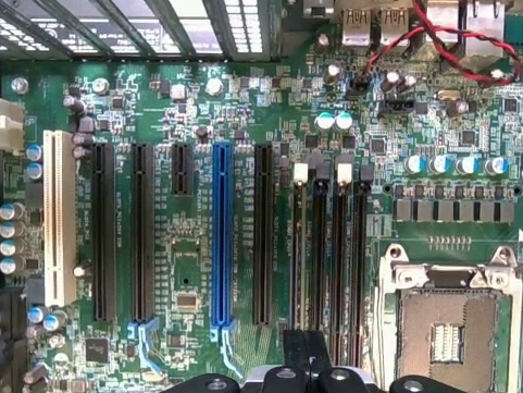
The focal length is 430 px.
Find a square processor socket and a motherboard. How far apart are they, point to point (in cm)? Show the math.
Square processor socket: at (448, 326), depth ≈ 22.0 cm
Motherboard: at (201, 208), depth ≈ 22.1 cm
Offset across the image ≈ 14.1 cm
Depth offset = 22.1 − 22.0 = 0.1 cm
Distance = √(offset across the image² + depth offset²) = √(14.1² + 0.1²) = 14.1 cm
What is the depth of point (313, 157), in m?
0.214
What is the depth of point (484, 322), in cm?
22.0
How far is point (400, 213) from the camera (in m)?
0.215
